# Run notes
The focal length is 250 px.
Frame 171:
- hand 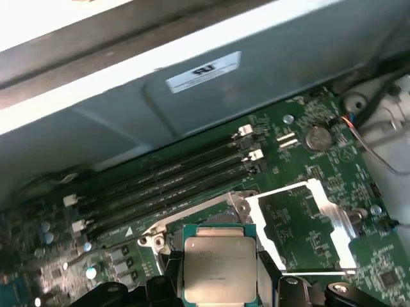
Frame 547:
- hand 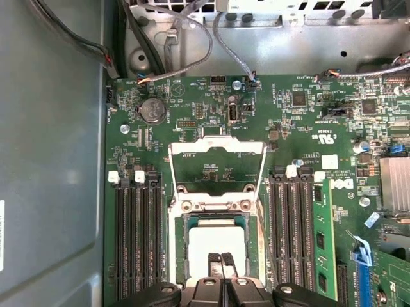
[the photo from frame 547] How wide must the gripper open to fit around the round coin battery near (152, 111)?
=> 2.1 cm
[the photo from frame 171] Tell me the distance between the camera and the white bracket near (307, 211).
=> 20.3 cm
